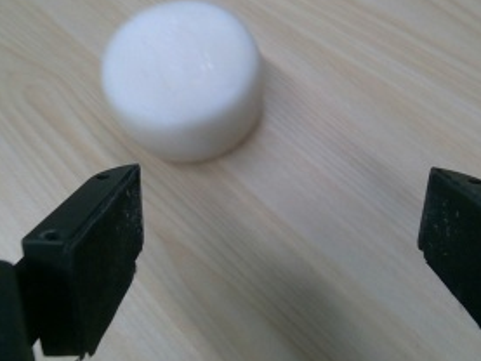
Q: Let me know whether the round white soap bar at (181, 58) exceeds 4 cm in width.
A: yes
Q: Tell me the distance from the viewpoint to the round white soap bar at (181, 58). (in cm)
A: 14.4 cm
